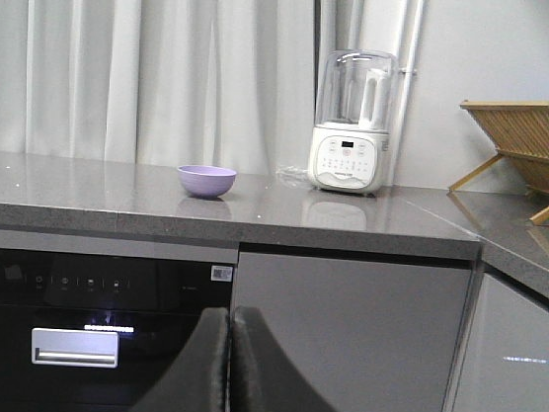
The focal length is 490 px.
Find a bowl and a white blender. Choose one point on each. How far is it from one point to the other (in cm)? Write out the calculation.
Bowl: at (205, 182), depth ≈ 103.8 cm
White blender: at (350, 135), depth ≈ 119.2 cm
Offset across the image ≈ 36.4 cm
Depth offset = 119.2 - 103.8 = 15.4 cm
Straight-line distance = sqrt(offset across the image^2 + depth offset^2) = sqrt(36.4^2 + 15.4^2) = 39.5 cm
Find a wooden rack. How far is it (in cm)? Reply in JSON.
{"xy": [516, 125], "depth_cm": 114.2}
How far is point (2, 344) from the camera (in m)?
0.953
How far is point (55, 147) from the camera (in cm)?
150.2
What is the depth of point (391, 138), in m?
1.355
